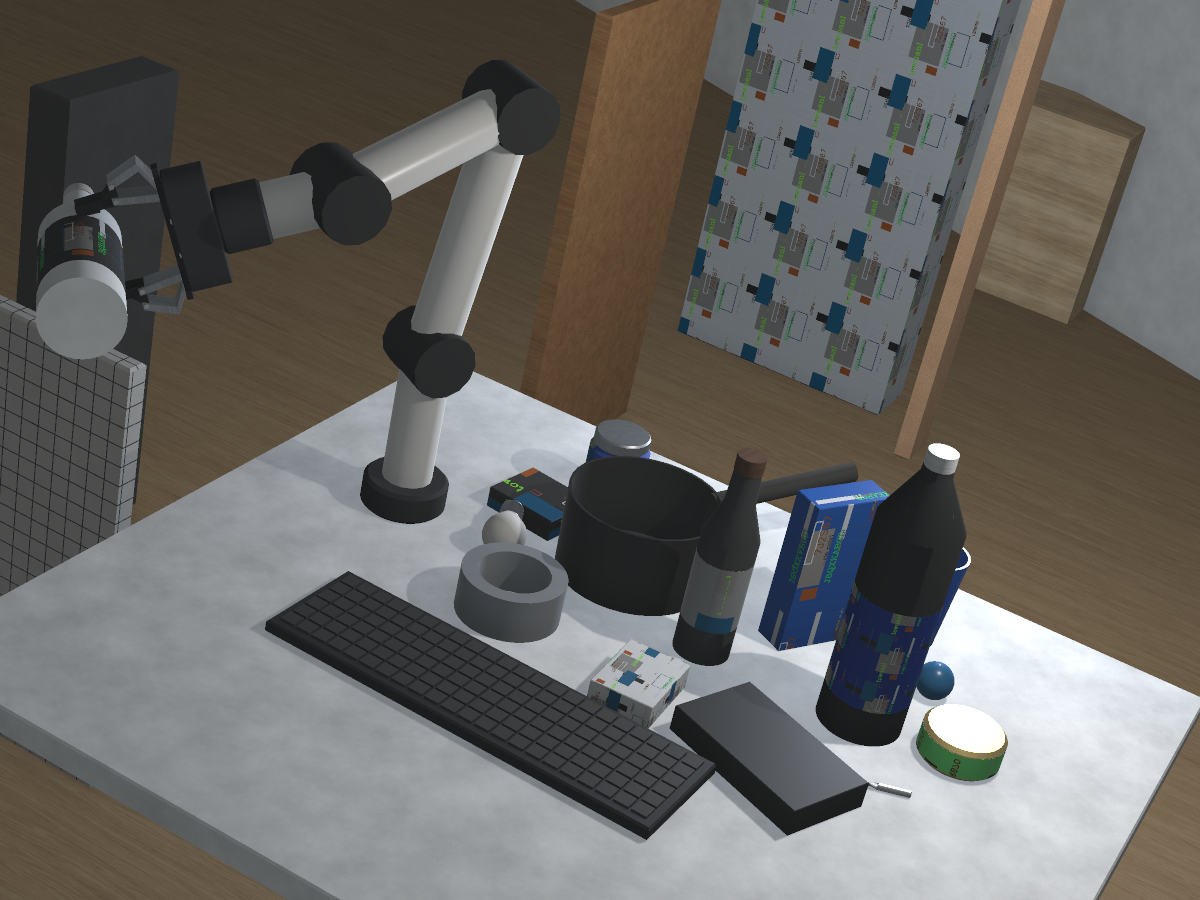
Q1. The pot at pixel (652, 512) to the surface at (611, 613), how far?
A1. around 17 cm

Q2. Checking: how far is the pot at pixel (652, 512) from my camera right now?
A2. around 223 cm

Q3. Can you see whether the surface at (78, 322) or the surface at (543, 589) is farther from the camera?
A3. the surface at (543, 589)

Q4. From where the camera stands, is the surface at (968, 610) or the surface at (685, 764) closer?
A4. the surface at (685, 764)

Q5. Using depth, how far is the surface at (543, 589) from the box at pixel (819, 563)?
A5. around 28 cm

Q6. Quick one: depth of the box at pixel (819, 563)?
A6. around 206 cm

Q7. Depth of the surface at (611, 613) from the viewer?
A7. around 210 cm

